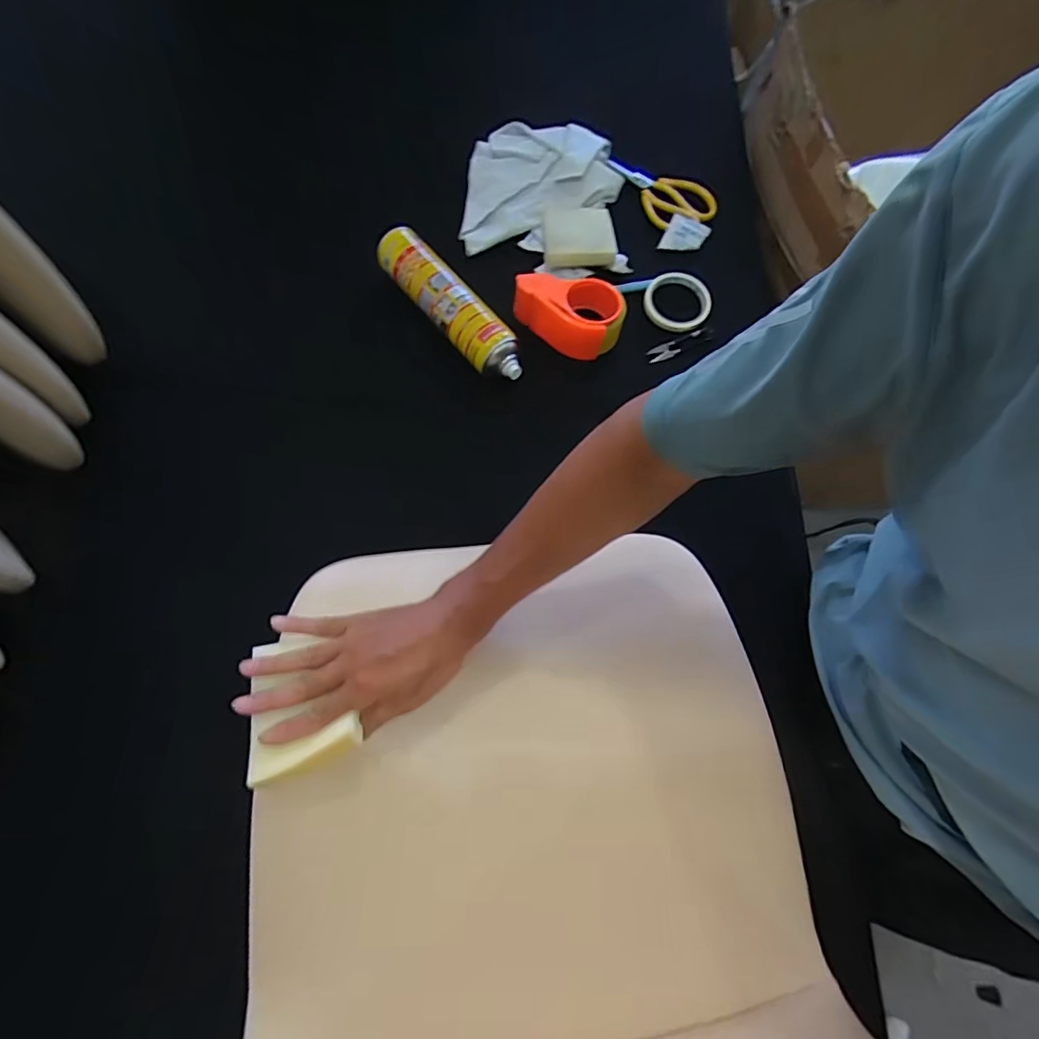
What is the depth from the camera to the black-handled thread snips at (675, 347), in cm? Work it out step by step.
Edges: (647, 361), (710, 329)
True size across the view ~ 9.8 cm
Size in the image = sqrt((710 - 647)**2 + (361 - 329)**2) = 71 px
Focal length ~ 520 px
Depth = focal length * true size / size in the image = 520 * 9.8 / 71 = 71.8 cm
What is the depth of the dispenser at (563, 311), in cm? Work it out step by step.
Edges: (513, 312), (626, 312)
True size across the view ~ 15.2 cm
Size in the image = 626 - 513 = 113 px
Depth = focal length * true size / size in the image = 520 * 15.2 / 113 = 69.9 cm
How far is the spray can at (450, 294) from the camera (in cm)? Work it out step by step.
Edges: (382, 236), (519, 378)
True size across the view ~ 26.1 cm
Size in the image = sqrt((519 - 382)**2 + (378 - 236)**2) = 197 px
Depth = focal length * true size / size in the image = 520 * 26.1 / 197 = 68.9 cm
